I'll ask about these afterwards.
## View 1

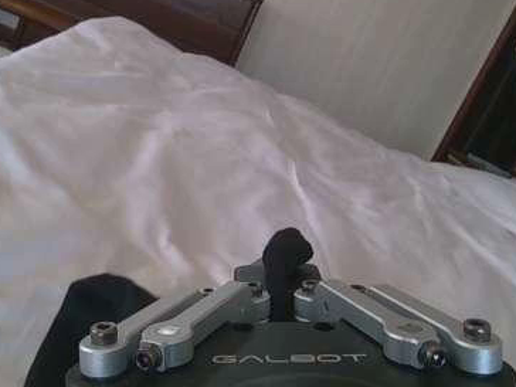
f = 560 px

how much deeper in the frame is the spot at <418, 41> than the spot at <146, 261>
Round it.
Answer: Looks like 121 in.
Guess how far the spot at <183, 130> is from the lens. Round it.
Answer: 30 in.
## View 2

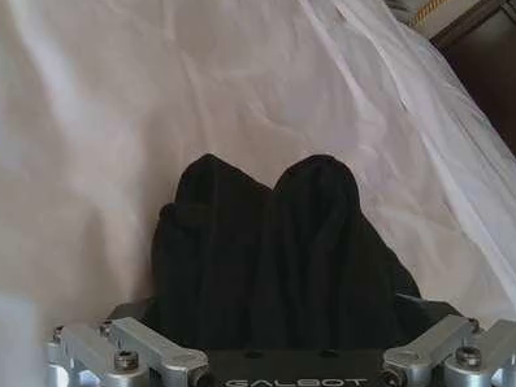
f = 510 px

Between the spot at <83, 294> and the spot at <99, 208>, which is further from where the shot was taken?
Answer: Probably the spot at <99, 208>.
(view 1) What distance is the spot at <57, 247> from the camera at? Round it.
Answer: That's 15 in.
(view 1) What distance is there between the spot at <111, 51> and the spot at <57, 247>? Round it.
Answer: That's roughly 29 in.
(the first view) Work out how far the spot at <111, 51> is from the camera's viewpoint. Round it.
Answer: 41 in or so.
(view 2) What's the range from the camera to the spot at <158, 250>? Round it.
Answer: 8 in, roughly.
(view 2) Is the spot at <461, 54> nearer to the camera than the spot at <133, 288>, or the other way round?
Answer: The spot at <133, 288>.
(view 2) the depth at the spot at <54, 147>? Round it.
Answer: Its depth is about 8 in.
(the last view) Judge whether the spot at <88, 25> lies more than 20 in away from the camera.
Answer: nope
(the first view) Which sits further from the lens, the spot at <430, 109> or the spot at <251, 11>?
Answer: The spot at <430, 109>, by depth.
